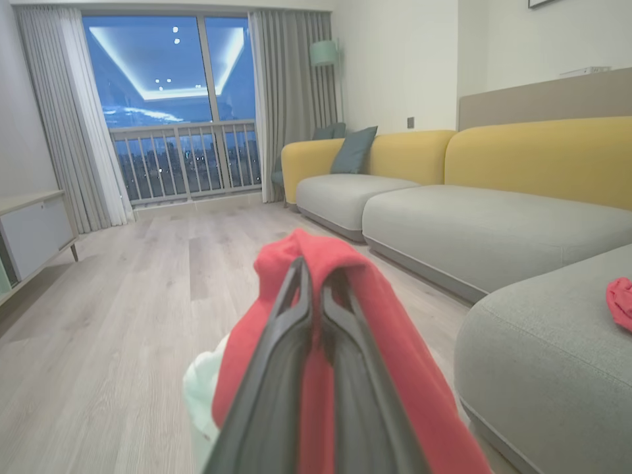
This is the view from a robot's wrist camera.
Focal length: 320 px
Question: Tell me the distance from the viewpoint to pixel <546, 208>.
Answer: 1.198 m

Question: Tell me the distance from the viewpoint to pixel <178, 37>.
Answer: 3.645 m

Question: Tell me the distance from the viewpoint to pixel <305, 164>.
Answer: 3.187 m

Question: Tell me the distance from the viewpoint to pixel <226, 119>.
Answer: 4.009 m

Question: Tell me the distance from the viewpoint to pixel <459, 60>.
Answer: 2.288 m

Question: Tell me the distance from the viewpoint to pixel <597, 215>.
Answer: 1.071 m

